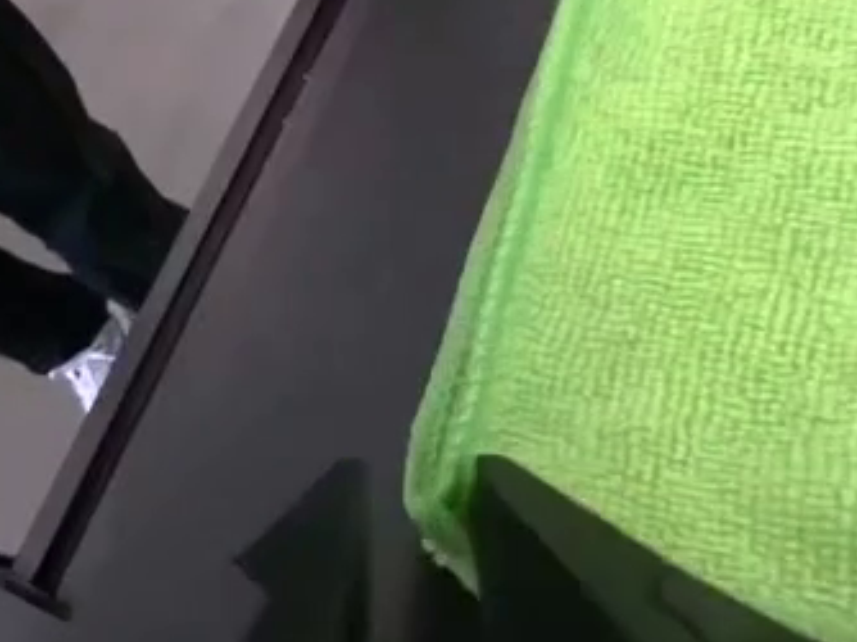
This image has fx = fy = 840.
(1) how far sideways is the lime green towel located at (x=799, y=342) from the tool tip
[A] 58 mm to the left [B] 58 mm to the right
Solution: B
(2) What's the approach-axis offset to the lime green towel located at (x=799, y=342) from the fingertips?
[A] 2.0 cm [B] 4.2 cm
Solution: A
